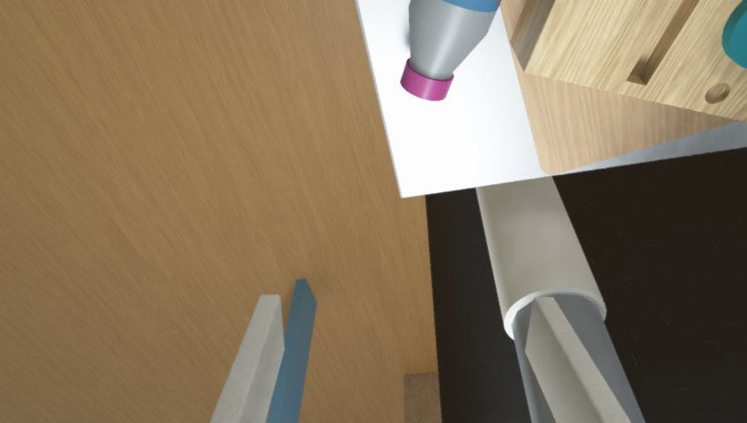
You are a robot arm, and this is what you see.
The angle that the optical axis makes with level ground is 50°.
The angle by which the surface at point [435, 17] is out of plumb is 63°.
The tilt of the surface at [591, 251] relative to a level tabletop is 90°.
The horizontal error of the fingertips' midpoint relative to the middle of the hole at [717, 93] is 17 centimetres.
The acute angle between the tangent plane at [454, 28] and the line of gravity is 90°.
